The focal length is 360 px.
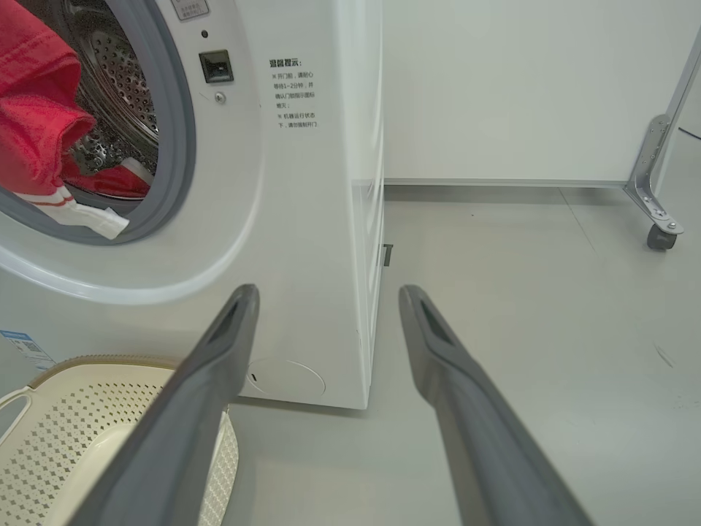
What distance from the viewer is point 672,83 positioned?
719 mm

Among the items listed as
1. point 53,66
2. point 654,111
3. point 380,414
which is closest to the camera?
point 53,66

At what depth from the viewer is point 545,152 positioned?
82.8 cm

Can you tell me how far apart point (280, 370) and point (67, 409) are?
296 millimetres

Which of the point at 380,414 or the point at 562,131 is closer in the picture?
the point at 380,414

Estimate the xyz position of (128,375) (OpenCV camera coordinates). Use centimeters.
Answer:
(-29.2, 14.7, 43.7)

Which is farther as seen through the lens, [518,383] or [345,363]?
[518,383]

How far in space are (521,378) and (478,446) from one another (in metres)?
0.557

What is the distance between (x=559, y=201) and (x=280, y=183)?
87.1 centimetres

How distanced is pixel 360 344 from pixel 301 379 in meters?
0.108

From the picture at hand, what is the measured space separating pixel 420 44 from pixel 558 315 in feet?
1.825

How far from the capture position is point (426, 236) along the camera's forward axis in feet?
2.819

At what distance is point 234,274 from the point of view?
1.144 feet

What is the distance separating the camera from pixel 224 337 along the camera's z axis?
85mm

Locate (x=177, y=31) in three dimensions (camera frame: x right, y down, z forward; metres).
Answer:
(-0.118, -0.159, 0.243)

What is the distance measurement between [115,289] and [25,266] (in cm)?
11.7

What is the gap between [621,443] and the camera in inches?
18.42

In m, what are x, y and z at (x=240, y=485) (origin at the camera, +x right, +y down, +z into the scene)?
(-0.140, 0.285, 0.430)

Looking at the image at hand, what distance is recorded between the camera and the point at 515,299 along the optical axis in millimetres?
683

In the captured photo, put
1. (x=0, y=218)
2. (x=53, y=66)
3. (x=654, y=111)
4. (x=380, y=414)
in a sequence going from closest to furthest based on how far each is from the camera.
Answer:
(x=53, y=66), (x=0, y=218), (x=380, y=414), (x=654, y=111)

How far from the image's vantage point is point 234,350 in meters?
0.083

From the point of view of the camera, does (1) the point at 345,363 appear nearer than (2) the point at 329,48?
No

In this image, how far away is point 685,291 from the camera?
680 mm
